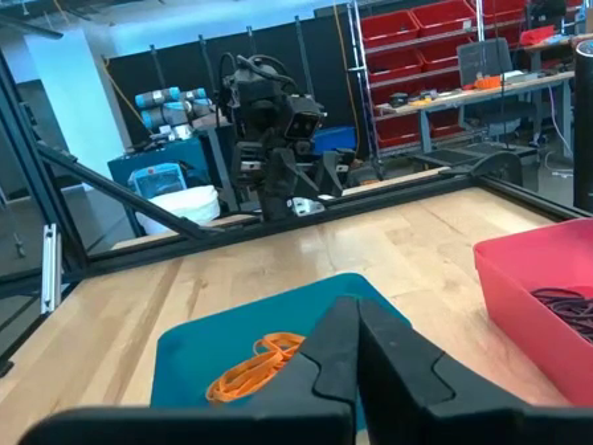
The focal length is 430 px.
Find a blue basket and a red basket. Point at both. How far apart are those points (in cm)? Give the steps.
Blue basket: pixel (207, 345), depth ≈ 37.9 cm
Red basket: pixel (389, 28), depth ≈ 347.9 cm
Difference in the image plane ≈ 194.2 cm
Depth difference = 347.9 - 37.9 = 310.0 cm
Distance = √(difference in the image plane² + depth difference²) = √(194.2² + 310.0²) = 365.8 cm
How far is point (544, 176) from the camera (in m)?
3.19
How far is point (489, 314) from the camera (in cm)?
40.4
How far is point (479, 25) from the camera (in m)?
3.44
